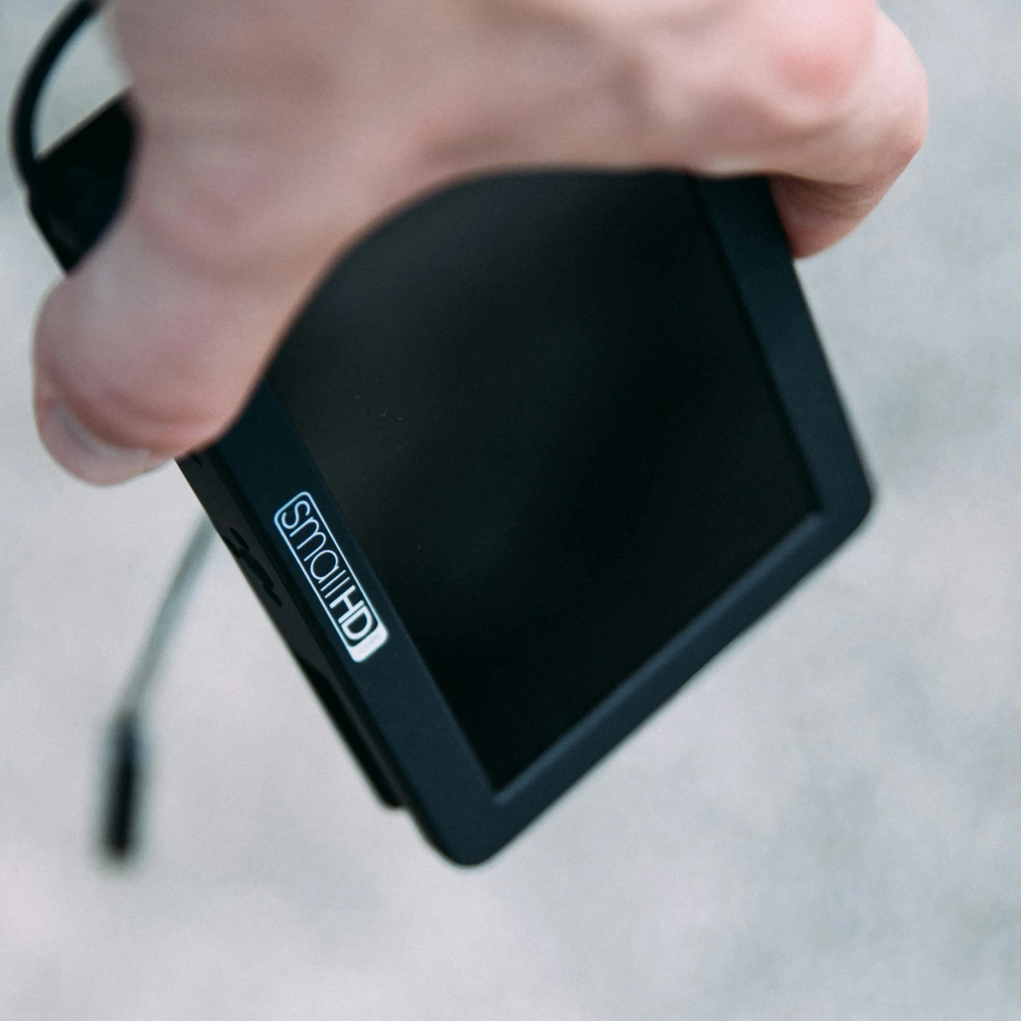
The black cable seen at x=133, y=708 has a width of 0.5 centimeters.
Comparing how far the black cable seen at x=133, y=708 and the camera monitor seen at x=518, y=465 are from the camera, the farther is the black cable.
